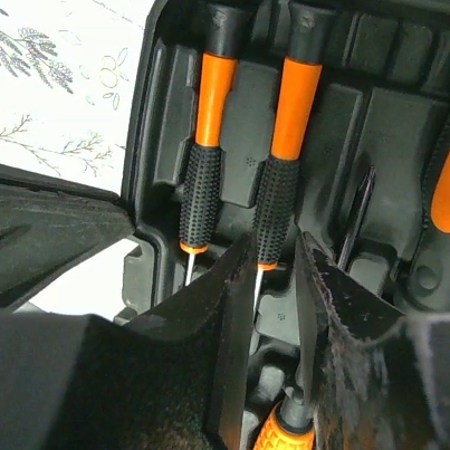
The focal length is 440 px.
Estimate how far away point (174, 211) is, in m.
0.175
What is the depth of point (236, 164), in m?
0.160
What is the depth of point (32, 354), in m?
0.032
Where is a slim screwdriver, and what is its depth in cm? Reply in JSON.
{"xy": [227, 25], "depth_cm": 14.1}
